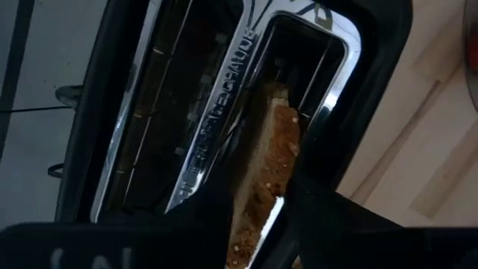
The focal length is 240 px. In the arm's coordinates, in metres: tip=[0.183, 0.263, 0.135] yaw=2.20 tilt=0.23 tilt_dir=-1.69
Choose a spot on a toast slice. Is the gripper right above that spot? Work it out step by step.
Toast slice: pixel (270, 161)
Going straight down, the gripper lands at: (263, 179)
Offset right in the picture ≈ 0.004 m
Offset up in the picture ≈ 0.016 m
Picture right, in the arm's axes = (cos(yaw), sin(yaw)) = (cos(2.20), sin(2.20)) = (-0.589, 0.808)
Picture up, in the arm's axes = (-sin(yaw), cos(yaw)) = (-0.808, -0.589)
Move = offset right × picture right + offset up × picture up = 0.004 × (-0.589, 0.808) + 0.016 × (-0.808, -0.589) = (-0.015, -0.006) m
Goal = tip + move = (0.183, 0.263) + (-0.015, -0.006) = (0.168, 0.257) m
Distance to move = √((-0.015)² + (-0.006)²) = 0.016 m
Lined up (within 0.02 m)? 0.016 < 0.02, so yes
